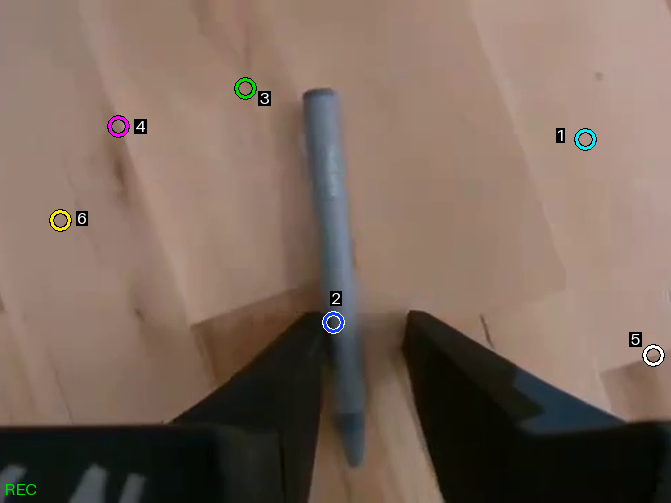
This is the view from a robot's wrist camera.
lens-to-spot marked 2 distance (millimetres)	106
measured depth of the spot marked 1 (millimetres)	108
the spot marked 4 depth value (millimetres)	110
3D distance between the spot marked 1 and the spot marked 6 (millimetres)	129
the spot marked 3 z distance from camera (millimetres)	110
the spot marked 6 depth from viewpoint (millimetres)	110
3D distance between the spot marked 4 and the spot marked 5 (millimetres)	140
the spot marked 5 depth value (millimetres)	108
